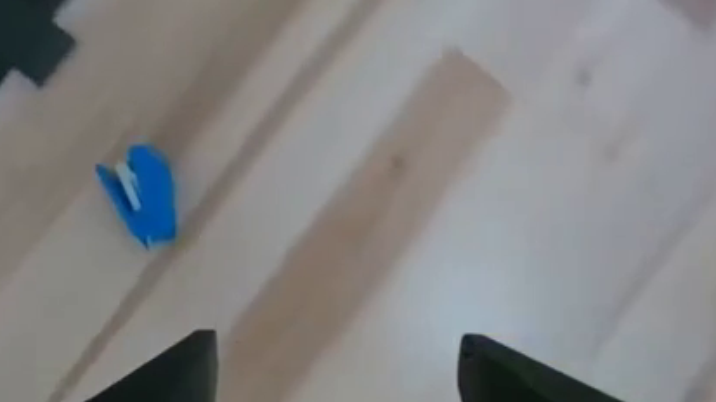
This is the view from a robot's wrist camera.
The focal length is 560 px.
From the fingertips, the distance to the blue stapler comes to 137 millimetres.
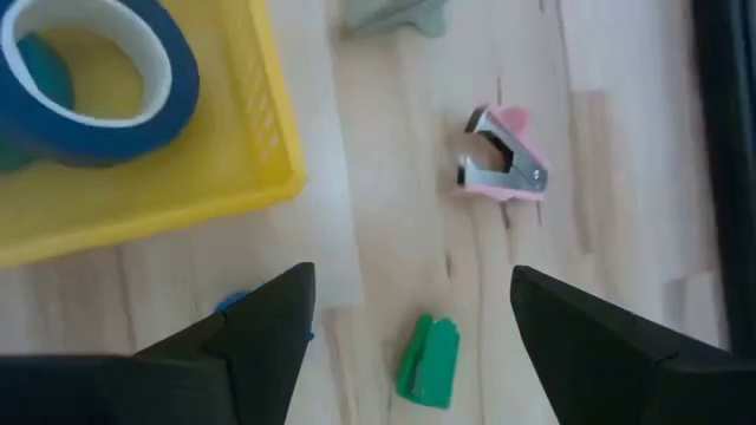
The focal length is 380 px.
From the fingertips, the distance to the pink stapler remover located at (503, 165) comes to 104 millimetres.
